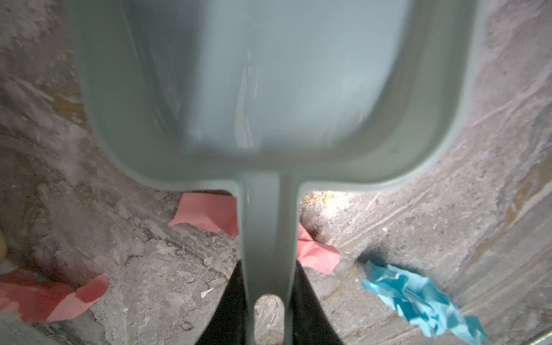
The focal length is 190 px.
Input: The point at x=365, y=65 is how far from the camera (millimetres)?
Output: 79 millimetres
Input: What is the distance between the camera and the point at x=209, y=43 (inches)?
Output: 3.1 inches
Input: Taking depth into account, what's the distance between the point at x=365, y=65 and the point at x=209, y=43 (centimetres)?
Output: 6.5 centimetres
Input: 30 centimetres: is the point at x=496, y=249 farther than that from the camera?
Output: no
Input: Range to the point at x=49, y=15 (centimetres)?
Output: 8.3 centimetres
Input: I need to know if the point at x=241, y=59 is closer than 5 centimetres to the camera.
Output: no
